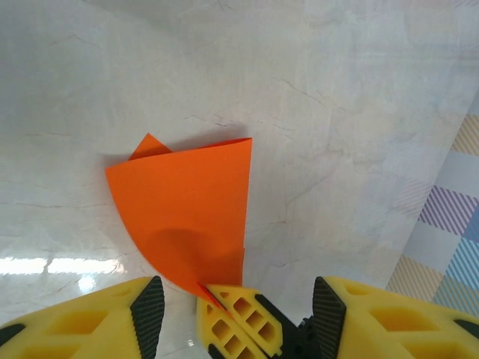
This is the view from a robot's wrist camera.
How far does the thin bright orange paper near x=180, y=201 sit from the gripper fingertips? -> About 99 mm
